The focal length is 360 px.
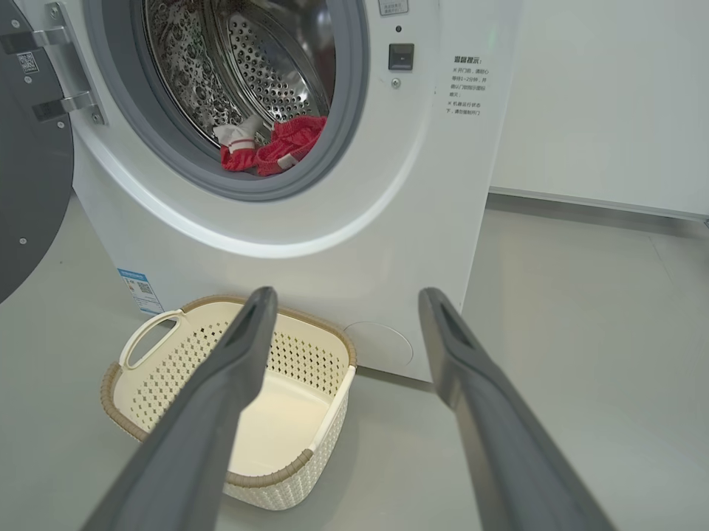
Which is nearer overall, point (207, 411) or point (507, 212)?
point (207, 411)

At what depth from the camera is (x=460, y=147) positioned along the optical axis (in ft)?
1.14

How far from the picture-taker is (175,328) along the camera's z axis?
51.0 cm

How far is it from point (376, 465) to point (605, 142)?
85.5 centimetres

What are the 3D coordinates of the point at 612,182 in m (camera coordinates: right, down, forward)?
(0.607, -0.195, 0.893)

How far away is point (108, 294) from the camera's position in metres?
0.77

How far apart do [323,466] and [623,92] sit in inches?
36.71

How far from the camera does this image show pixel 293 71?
0.69 meters

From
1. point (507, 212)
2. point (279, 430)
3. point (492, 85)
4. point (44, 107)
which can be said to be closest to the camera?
point (492, 85)

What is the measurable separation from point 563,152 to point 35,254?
1.03m

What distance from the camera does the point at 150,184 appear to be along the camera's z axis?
497 mm

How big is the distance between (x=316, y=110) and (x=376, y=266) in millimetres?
386

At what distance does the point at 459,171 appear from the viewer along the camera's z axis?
361mm

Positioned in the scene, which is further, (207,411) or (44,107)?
(44,107)

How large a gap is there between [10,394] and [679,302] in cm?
126.2

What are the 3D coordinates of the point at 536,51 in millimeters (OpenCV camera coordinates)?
(381, -450, 805)

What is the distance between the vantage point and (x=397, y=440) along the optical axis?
505 mm

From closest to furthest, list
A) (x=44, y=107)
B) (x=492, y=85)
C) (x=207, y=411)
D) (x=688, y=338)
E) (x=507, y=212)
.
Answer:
1. (x=207, y=411)
2. (x=492, y=85)
3. (x=44, y=107)
4. (x=688, y=338)
5. (x=507, y=212)

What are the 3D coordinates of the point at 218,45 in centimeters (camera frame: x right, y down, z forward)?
(-26.3, -42.6, 70.9)

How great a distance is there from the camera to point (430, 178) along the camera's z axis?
37.1cm

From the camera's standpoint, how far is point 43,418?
518 millimetres

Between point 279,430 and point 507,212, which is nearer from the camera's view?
point 279,430

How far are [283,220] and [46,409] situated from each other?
0.51 meters
